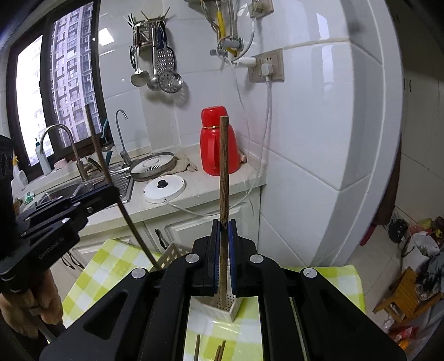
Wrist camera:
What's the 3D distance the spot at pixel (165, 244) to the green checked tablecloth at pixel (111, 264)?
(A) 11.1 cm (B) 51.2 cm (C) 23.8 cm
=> (C)
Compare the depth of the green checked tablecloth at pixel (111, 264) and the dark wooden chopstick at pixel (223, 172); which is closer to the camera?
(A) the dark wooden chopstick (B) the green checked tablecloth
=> (A)
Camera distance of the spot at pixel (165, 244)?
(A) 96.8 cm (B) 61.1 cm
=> (B)
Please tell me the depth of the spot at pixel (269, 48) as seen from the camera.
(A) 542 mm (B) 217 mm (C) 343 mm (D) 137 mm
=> (C)
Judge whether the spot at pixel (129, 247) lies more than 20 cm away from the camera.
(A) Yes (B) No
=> (A)
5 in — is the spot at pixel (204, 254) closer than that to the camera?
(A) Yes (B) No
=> (A)
